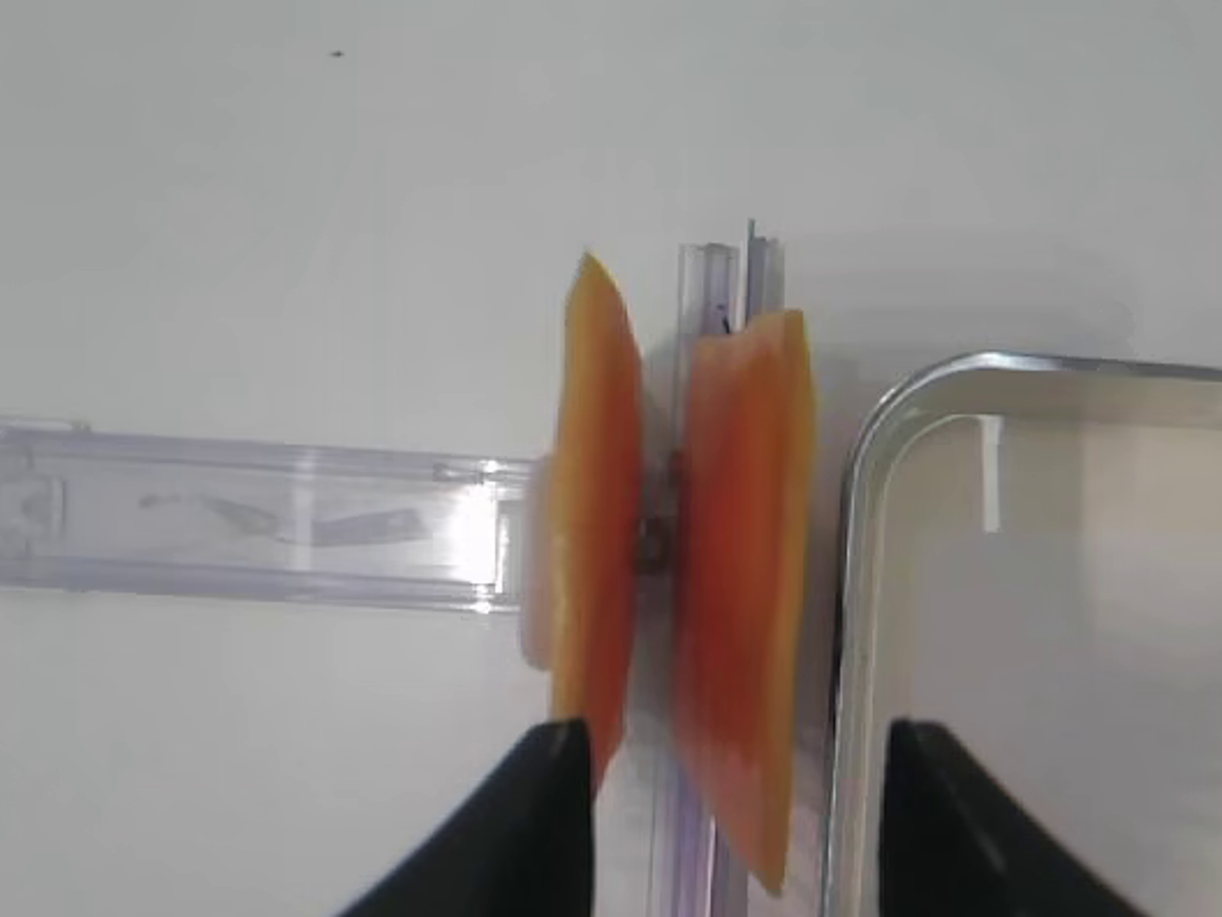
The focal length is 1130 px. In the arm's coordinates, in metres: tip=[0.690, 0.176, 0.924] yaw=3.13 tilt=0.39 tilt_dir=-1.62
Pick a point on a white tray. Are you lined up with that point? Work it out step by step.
White tray: pixel (852, 603)
Going straight down, the gripper lands at: (731, 699)
Error right in the image: about 0.028 m
Error up in the image: about 0.008 m
Image right, in the arm's axes = (cos(yaw), sin(yaw)) = (cos(3.13), sin(3.13)) = (-1.000, 0.012)
Image up, in the arm's axes = (-sin(yaw), cos(yaw)) = (-0.012, -1.000)
Move = error right * image right + error up * image up = 0.028 * (-1.000, 0.012) + 0.008 * (-0.012, -1.000) = (-0.028, -0.008) m
New position = tip + move = (0.690, 0.176) + (-0.028, -0.008) = (0.662, 0.168) m
Length of the move = sqrt((-0.028)^2 + (-0.008)^2) = 0.029 m
Lined up (within 0.02 m)? 0.029 >= 0.02, so no
